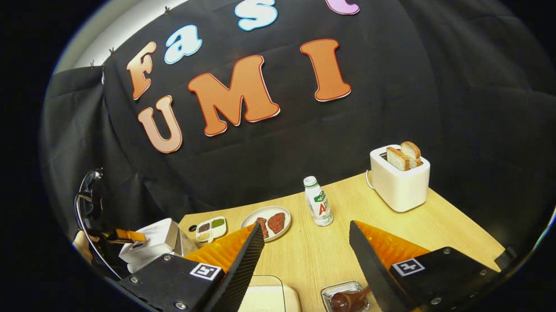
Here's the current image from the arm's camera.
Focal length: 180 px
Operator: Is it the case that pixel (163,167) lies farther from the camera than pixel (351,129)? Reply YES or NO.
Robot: YES
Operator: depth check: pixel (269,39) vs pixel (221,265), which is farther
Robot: pixel (269,39)
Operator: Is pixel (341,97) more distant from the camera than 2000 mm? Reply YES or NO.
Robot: NO
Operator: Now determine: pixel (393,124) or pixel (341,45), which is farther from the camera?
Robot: pixel (393,124)
